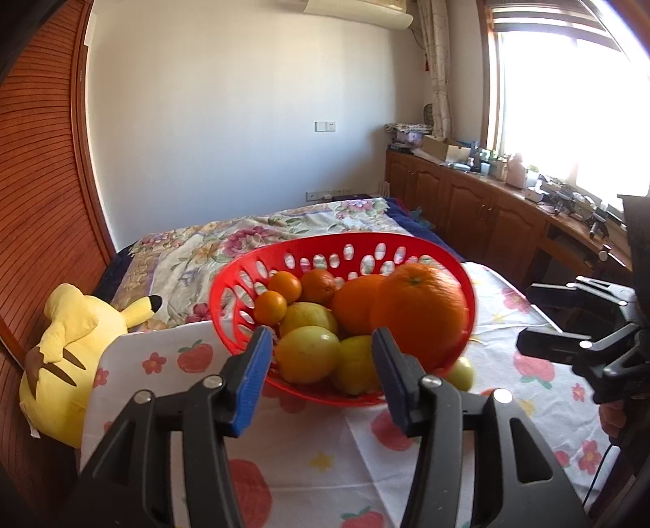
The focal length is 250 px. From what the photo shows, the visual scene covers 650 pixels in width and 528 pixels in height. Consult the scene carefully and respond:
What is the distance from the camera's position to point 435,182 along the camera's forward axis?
63.10 inches

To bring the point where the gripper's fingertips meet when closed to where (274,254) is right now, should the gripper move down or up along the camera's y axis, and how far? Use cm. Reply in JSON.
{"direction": "up", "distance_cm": 5.4}

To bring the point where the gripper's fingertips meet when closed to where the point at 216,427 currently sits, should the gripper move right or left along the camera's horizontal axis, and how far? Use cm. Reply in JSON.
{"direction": "left", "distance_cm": 3.2}

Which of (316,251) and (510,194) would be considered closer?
(316,251)

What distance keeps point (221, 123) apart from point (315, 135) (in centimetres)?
75.0

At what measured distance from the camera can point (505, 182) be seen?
1240mm

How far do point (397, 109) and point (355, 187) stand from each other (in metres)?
0.860

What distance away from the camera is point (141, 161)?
1.400m

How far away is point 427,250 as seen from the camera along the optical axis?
0.905 feet

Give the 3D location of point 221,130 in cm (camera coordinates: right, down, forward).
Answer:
(-74.7, -103.1, 153.2)

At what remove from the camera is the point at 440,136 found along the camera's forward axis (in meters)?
1.657

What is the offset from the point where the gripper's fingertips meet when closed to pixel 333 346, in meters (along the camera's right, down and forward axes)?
(0.010, 0.029, 0.069)

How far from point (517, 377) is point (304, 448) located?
26.0 centimetres

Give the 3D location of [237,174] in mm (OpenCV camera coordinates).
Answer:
(-662, -746, 1774)

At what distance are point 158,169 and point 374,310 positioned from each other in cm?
201.6

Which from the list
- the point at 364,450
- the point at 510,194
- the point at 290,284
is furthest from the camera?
the point at 510,194

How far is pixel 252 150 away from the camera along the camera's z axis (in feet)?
5.606

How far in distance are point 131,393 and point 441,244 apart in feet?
3.918

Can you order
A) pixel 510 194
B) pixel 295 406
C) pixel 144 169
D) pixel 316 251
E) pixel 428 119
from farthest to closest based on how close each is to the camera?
pixel 428 119
pixel 144 169
pixel 510 194
pixel 316 251
pixel 295 406

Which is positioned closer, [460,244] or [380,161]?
[460,244]

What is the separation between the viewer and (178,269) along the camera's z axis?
0.866m

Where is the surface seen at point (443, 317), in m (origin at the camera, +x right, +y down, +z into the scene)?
(0.079, 0.031, 0.148)

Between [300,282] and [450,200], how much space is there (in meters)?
1.593

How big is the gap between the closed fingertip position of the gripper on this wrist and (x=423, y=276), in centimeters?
8.1

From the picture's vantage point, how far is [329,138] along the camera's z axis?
1840 mm

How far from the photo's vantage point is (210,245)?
103.4 cm

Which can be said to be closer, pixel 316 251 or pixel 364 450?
pixel 364 450
